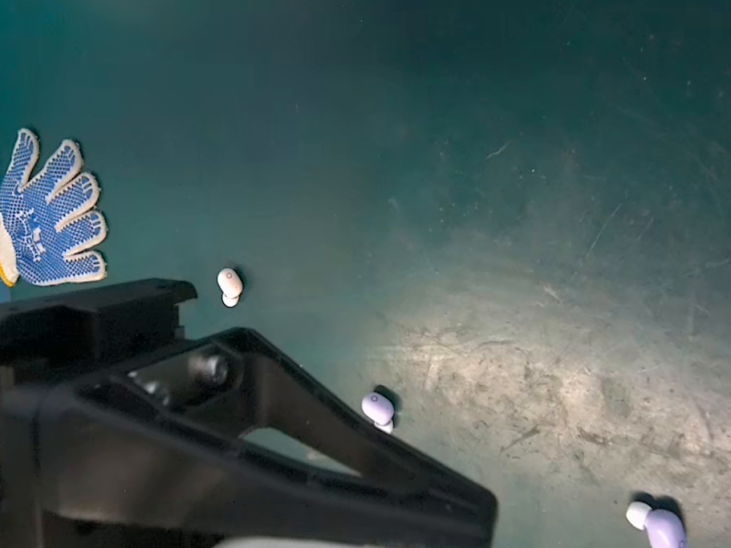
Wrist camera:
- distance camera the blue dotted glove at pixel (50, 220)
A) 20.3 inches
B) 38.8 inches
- A
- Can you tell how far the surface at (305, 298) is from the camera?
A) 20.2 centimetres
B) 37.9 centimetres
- B
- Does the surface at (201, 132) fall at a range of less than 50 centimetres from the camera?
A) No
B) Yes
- B
